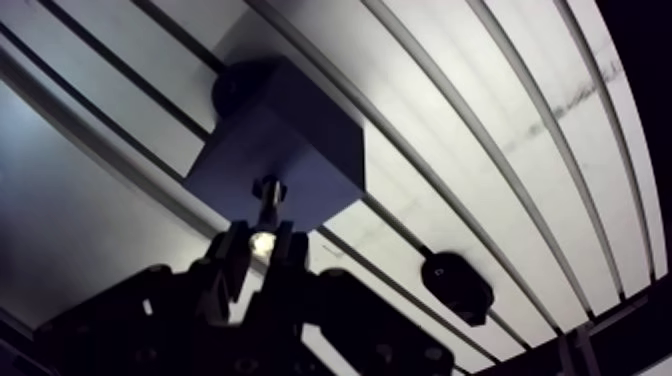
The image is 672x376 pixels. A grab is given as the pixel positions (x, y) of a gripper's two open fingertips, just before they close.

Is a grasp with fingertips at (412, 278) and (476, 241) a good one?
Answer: No

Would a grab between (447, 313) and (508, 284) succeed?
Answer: Yes

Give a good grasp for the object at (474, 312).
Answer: [[431, 306], [504, 276]]

